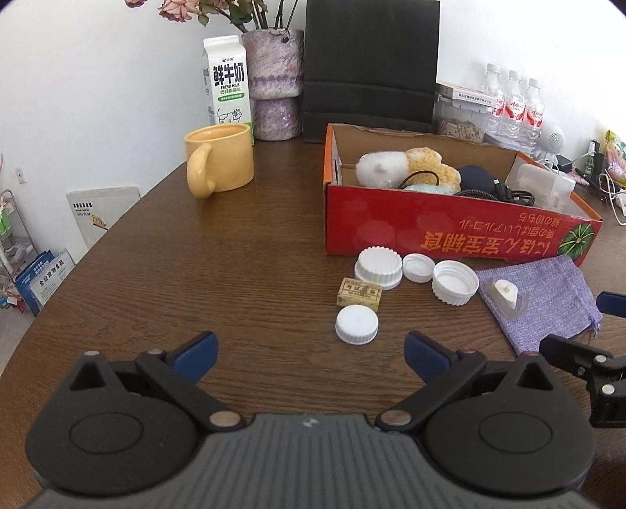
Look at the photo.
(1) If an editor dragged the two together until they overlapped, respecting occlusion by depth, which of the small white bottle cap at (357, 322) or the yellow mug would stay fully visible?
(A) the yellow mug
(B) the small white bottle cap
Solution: B
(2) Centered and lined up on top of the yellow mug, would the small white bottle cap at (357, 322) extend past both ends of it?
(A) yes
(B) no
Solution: B
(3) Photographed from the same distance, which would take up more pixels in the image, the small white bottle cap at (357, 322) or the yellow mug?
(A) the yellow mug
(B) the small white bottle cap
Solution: A
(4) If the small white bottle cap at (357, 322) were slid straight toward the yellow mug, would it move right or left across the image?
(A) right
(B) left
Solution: B
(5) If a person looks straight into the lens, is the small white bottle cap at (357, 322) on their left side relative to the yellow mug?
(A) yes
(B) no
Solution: A
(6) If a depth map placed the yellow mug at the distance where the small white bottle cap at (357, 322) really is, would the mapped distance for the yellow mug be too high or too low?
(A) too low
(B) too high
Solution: A
